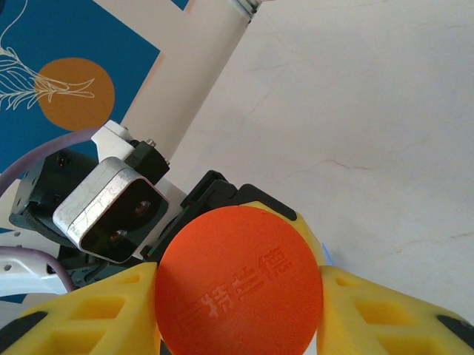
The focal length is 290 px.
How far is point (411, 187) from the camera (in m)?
0.34
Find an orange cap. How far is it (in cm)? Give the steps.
Location: (239, 285)
Opposite edges: (156, 280), (321, 280)
Size in the image = 321 - 156 = 165 px
Physical size ≈ 4.7 cm
Distance from the camera = focal length · physical size / size in the image = 290 · 4.7 / 165 = 8.3 cm
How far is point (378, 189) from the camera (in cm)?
36.2
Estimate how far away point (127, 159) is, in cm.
15.1
